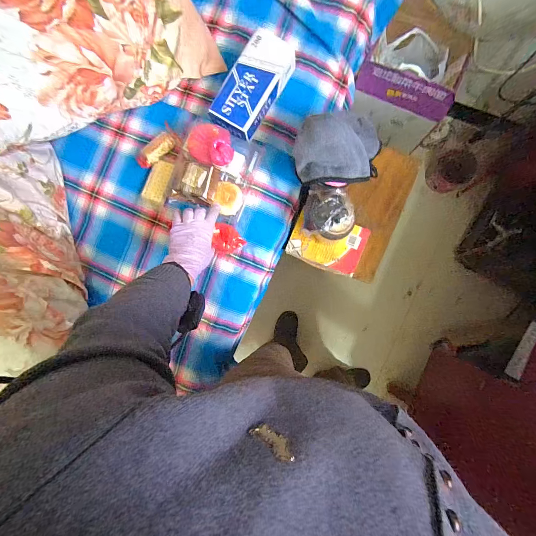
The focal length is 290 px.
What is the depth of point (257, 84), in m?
0.579
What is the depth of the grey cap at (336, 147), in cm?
54.7
